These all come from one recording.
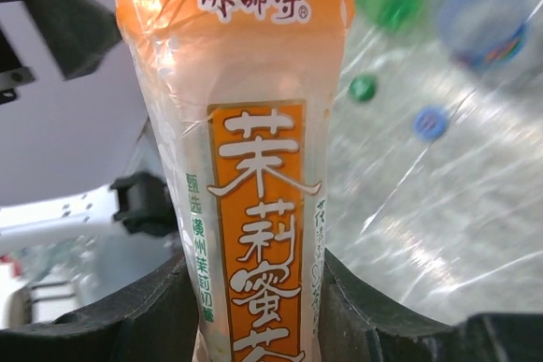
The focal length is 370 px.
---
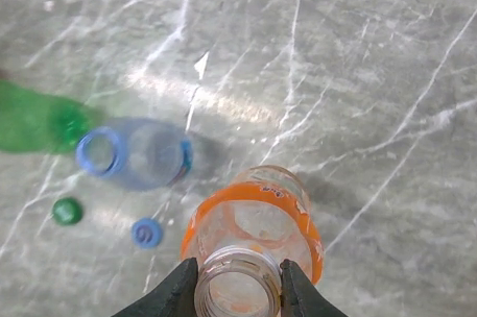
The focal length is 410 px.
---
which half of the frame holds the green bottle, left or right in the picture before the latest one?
right
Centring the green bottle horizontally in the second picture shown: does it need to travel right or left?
right
